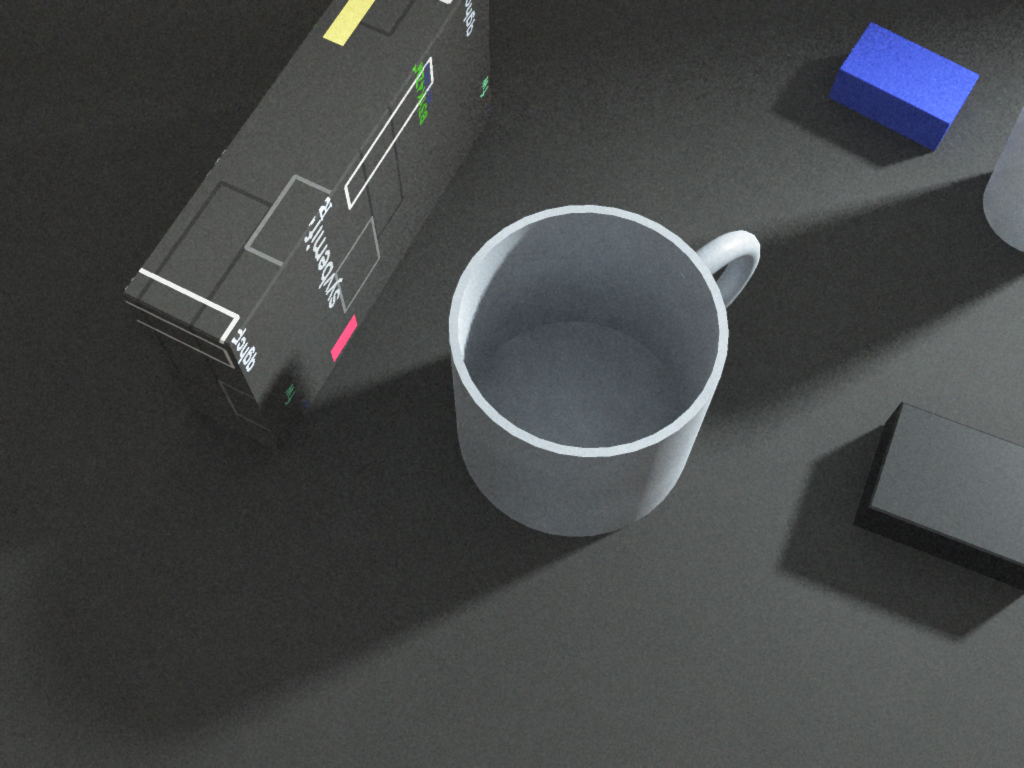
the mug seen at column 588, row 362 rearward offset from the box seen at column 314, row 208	8 centimeters.
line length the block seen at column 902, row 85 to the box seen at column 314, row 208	27 centimeters.
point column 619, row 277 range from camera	46 centimeters.
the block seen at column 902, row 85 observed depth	53 centimeters.
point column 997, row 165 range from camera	51 centimeters.
